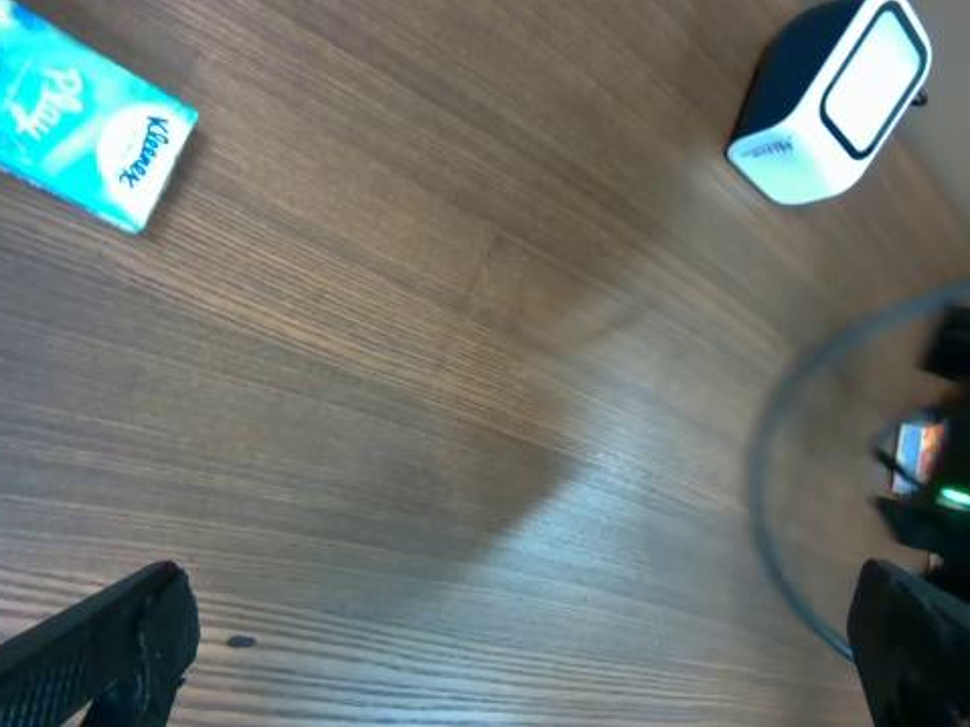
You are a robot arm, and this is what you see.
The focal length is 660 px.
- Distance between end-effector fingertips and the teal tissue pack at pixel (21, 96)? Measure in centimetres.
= 24.4
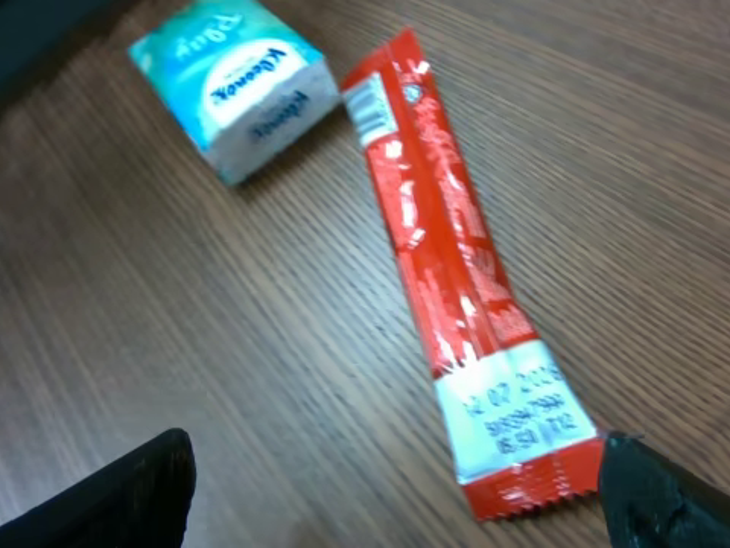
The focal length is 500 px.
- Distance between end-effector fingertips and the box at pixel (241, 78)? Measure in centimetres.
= 13.1
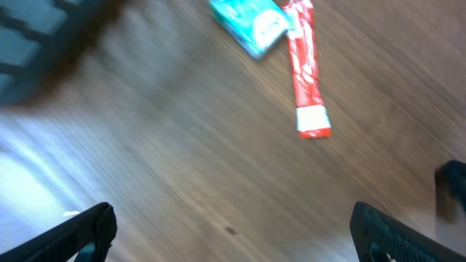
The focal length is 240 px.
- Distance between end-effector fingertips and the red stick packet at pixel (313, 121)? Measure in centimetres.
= 20.5
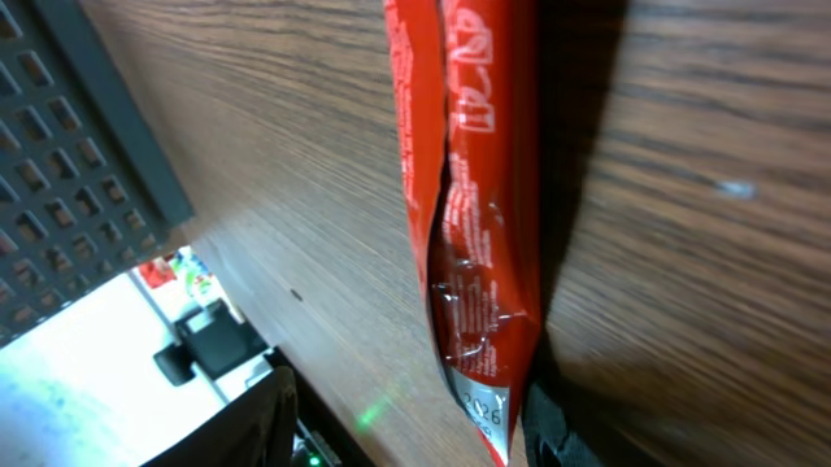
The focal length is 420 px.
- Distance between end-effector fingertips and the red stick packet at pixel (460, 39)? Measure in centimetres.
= 7.4
